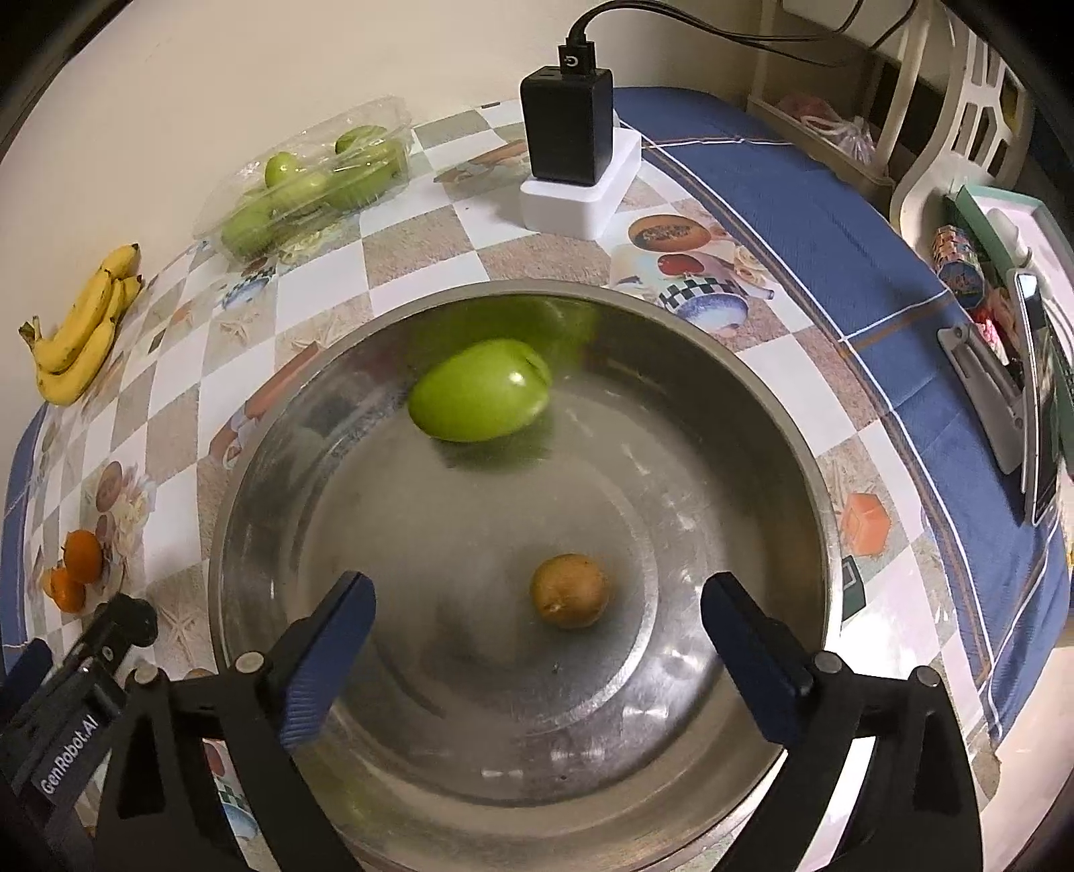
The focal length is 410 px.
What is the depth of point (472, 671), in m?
0.137
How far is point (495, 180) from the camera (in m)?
0.245
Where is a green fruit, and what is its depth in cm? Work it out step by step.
Position in the image: (480, 398)
Endpoints: (418, 426), (545, 362)
Size in pixels = sqrt((545 - 418)^2 + (426 - 362)^2) = 142 px
Physical size: about 5.3 cm
Depth = focal length * physical size / size in pixels = 410 * 5.3 / 142 = 15.3 cm
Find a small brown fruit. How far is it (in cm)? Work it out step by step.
Position in the image: (571, 591)
Endpoints: (531, 595), (609, 587)
Size in pixels = sqrt((609 - 531)^2 + (595 - 587)^2) = 78 px
Physical size: about 2.5 cm
Depth = focal length * physical size / size in pixels = 410 * 2.5 / 78 = 13.1 cm
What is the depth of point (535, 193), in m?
0.194
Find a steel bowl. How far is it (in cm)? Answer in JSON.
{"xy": [738, 469], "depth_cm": 14.3}
